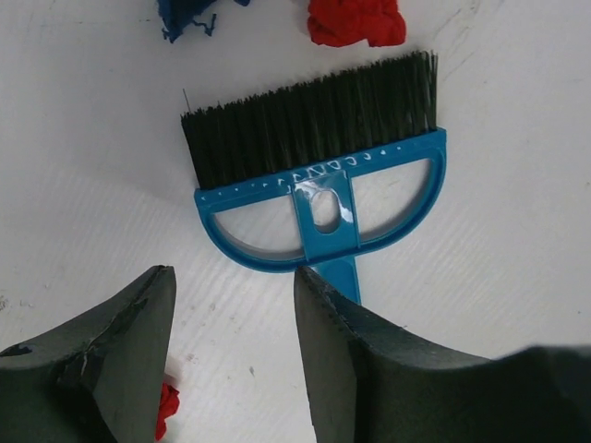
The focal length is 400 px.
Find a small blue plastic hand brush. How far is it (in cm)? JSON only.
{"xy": [282, 143], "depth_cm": 16.7}
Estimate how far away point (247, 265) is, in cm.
19.0
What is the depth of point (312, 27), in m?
0.141
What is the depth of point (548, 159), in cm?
18.4
